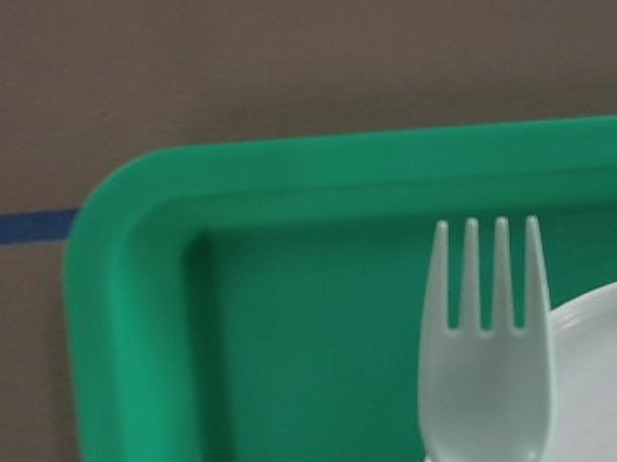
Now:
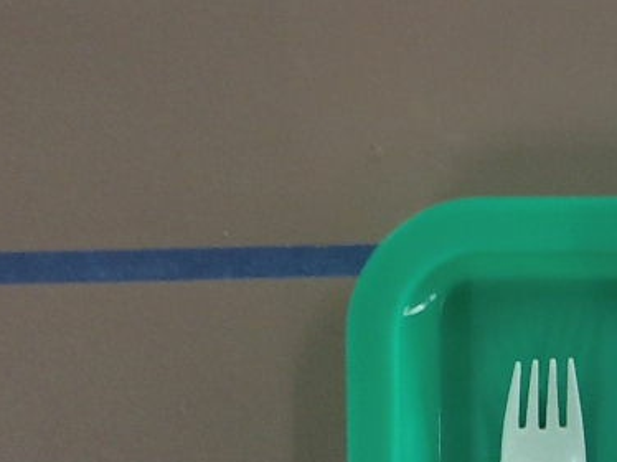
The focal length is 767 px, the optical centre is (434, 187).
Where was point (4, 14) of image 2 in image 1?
out of view
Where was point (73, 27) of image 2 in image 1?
out of view
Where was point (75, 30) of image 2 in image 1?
out of view
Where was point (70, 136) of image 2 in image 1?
out of view
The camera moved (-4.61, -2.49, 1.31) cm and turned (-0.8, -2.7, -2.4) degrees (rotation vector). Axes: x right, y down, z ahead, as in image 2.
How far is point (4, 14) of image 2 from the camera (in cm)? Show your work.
In image 1: out of view, so can't triangulate
Depth ≈ 24.9 cm
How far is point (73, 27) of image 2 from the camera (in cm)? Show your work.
In image 1: out of view, so can't triangulate
Depth ≈ 24.9 cm
